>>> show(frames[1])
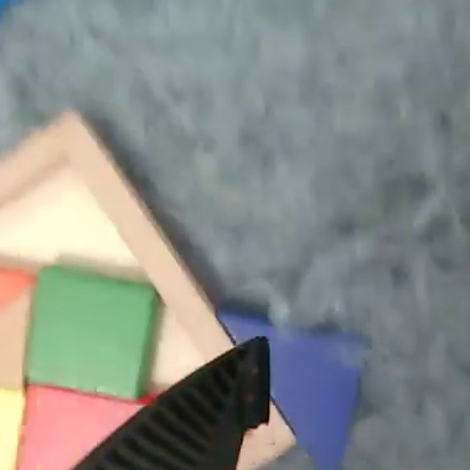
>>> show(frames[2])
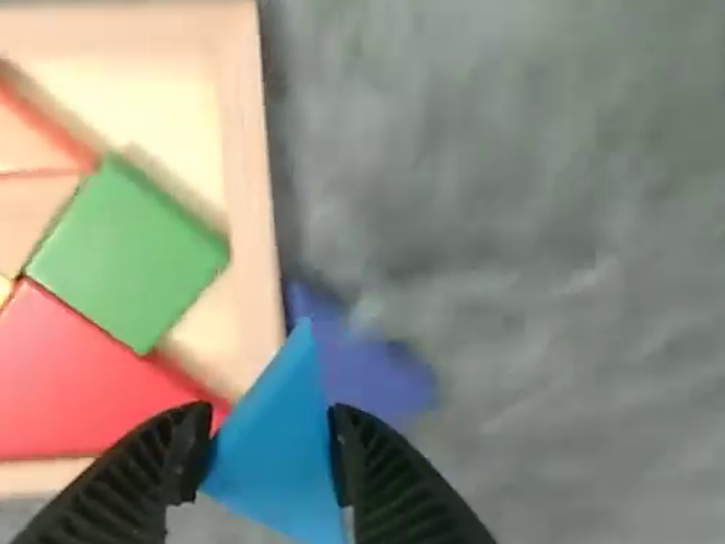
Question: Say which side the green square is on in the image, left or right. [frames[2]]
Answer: left

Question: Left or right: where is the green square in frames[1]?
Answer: left

